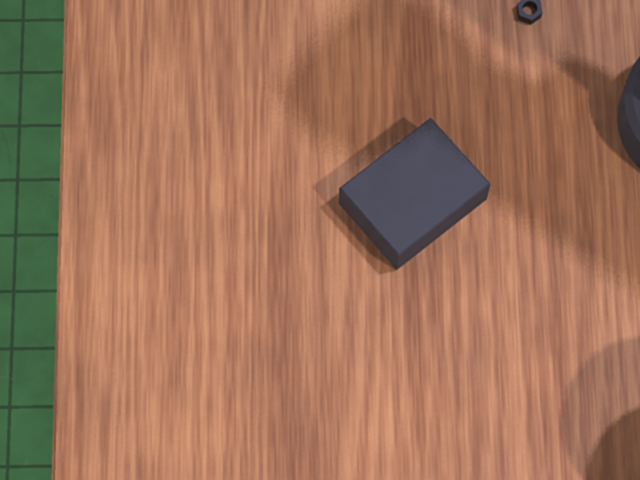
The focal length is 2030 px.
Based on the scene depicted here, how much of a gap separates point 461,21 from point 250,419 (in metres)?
0.253

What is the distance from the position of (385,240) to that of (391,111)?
86 millimetres

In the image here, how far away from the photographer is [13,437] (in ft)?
5.601

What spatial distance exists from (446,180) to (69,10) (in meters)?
0.234

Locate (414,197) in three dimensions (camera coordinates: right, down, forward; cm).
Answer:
(4.9, -2.2, 106.2)

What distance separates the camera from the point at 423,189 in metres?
1.064

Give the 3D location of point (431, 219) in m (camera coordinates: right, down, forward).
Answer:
(0.058, -0.011, 1.058)

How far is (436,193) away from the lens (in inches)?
41.86

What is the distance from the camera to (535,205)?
42.85 inches

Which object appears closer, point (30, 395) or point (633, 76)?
point (633, 76)

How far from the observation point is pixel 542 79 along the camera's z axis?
3.648 feet

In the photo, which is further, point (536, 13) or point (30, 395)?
point (30, 395)

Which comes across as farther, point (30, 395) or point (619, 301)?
point (30, 395)

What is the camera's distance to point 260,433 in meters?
1.048

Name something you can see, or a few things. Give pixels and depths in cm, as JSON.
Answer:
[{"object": "nut", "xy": [527, 17], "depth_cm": 111.6}]

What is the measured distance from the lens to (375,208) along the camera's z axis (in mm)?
1060

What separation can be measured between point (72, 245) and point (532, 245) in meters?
0.245

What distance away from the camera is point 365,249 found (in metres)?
1.080
